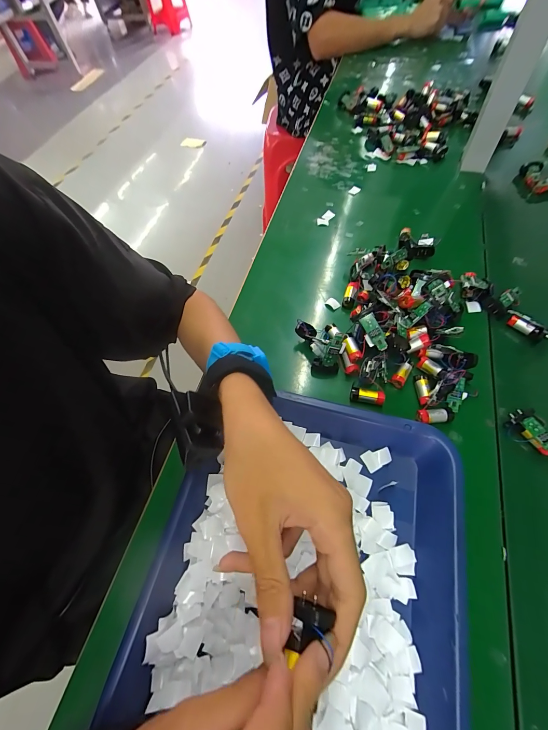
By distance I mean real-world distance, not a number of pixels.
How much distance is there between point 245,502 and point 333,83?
39.76 inches

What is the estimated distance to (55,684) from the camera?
0.38 metres

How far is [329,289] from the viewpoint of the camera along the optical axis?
1.440ft

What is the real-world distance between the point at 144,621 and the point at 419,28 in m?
1.41

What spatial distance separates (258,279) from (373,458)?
29.9 cm

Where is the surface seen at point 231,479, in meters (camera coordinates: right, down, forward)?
(-0.026, 0.069, 0.181)

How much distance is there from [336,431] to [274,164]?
1449 millimetres

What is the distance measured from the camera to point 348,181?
1.837 ft

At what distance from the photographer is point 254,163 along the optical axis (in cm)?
202.7

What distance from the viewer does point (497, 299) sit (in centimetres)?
39.6

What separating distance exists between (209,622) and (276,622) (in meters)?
0.14

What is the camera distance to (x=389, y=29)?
85.4cm

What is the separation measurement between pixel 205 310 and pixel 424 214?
428 mm

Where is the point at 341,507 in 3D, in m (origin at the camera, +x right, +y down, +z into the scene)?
(0.036, 0.077, 0.161)

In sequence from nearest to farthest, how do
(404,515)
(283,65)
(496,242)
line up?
1. (404,515)
2. (496,242)
3. (283,65)

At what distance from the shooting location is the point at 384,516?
0.940ft

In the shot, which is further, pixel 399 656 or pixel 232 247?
pixel 232 247

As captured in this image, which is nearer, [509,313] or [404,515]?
[404,515]

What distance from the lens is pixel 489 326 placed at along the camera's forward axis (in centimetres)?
41.0

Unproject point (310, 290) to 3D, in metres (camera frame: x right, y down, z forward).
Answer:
(0.053, -0.109, 0.435)

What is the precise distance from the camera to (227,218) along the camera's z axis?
5.818 feet

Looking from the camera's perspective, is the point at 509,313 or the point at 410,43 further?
the point at 410,43

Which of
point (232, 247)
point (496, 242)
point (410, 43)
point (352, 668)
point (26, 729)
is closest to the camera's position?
point (352, 668)
